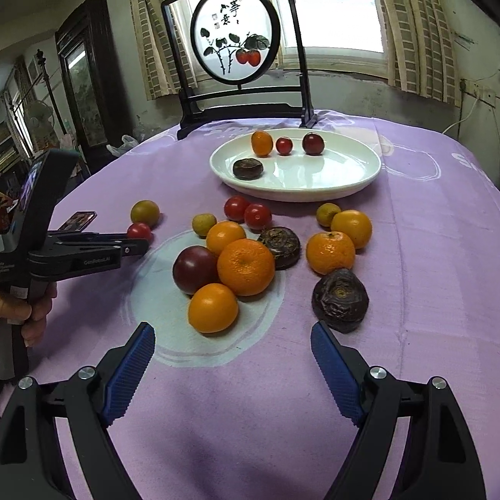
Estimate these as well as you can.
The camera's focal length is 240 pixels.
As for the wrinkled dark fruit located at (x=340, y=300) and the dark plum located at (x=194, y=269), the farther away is the dark plum.
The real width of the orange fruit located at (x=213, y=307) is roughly 3.9cm.
